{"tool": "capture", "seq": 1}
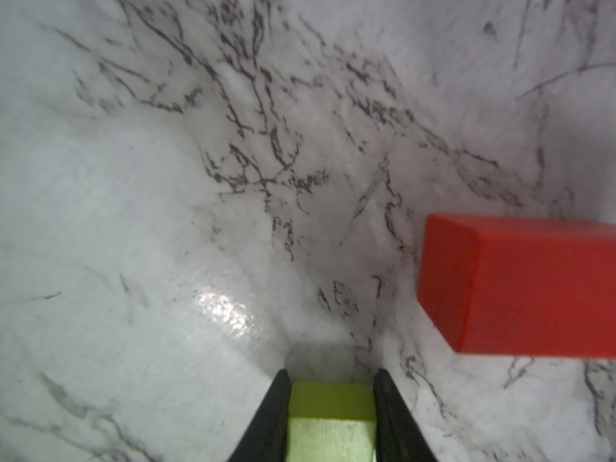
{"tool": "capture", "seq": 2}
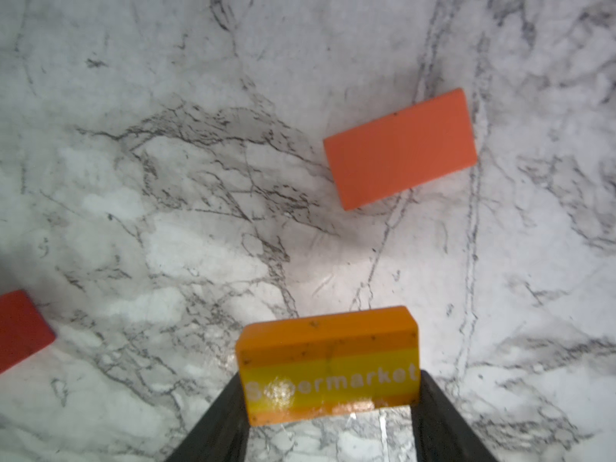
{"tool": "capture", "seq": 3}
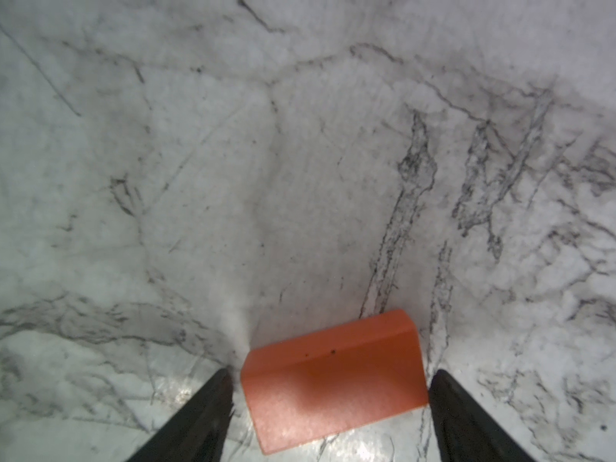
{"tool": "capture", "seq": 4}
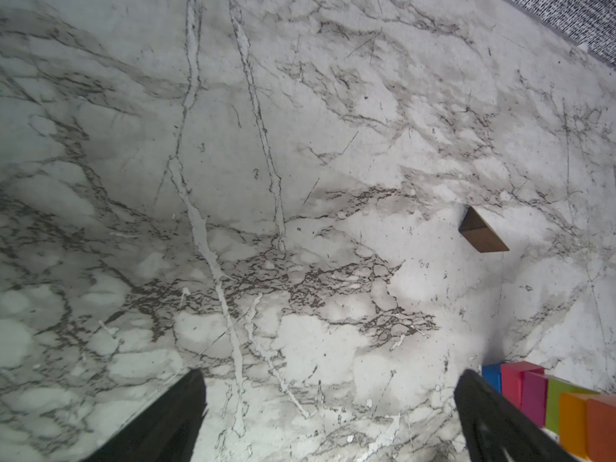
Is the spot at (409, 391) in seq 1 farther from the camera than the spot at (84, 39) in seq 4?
nope
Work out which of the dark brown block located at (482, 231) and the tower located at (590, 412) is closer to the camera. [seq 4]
tower
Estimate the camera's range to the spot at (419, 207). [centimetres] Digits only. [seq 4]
20.3
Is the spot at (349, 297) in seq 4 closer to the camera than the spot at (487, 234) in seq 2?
nope
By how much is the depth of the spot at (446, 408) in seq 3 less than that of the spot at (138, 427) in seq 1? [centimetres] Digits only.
2.9
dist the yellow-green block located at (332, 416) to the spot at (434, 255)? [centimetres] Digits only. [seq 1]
5.3
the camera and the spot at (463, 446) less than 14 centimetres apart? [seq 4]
nope
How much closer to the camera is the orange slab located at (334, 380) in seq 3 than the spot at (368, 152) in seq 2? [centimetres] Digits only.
2.1
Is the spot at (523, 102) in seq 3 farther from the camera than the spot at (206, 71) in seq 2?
nope
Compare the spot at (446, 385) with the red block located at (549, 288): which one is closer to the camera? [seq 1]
red block located at (549, 288)
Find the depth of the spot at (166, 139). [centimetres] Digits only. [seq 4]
16.2
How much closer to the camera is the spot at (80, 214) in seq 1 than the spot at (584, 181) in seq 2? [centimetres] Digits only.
2.5
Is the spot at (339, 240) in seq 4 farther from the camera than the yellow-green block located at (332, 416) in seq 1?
yep
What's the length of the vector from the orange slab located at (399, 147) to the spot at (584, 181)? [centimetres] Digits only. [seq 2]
9.8
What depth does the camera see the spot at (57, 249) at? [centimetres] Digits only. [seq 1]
9.3
